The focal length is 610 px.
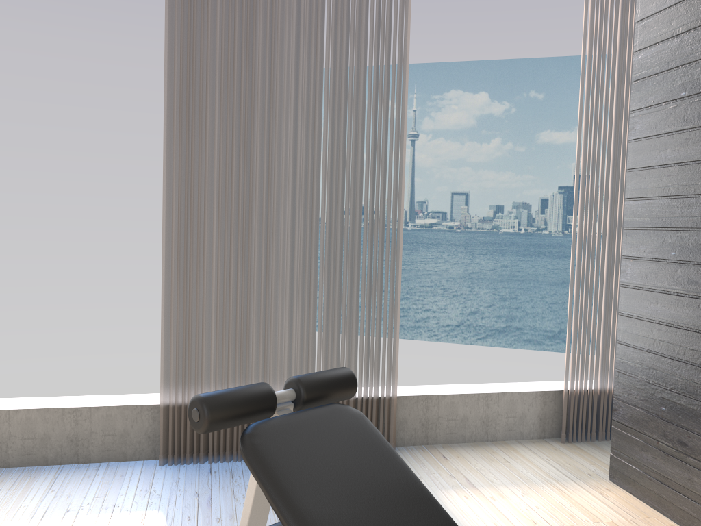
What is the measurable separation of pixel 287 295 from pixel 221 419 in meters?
1.58

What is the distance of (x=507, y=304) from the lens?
31.2 m

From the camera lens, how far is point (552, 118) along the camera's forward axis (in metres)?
30.2

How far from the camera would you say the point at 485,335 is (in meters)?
31.7

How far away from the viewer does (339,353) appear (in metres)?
2.93

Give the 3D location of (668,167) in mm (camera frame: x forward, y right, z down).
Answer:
(2418, 1267, -380)

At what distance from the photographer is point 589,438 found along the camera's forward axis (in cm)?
323

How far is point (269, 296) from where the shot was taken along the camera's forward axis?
282 centimetres

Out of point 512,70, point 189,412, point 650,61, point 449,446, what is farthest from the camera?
point 512,70

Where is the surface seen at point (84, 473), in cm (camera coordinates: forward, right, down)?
(264, -116, 91)

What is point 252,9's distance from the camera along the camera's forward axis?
8.94 ft

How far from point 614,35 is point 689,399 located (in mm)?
1878

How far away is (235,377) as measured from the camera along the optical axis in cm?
279

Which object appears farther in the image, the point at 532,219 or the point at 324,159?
the point at 532,219

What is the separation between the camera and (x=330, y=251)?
2.89 metres

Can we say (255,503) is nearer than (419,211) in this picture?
Yes

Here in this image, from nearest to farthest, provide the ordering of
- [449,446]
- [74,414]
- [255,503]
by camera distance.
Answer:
[255,503] < [74,414] < [449,446]

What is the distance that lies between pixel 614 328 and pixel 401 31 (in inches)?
74.3

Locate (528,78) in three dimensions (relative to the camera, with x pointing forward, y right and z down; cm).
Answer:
(3043, 891, -925)

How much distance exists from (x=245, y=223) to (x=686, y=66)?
75.2 inches

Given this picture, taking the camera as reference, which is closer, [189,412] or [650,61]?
[189,412]

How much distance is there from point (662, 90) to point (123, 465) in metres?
2.81

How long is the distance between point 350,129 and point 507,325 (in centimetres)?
2983
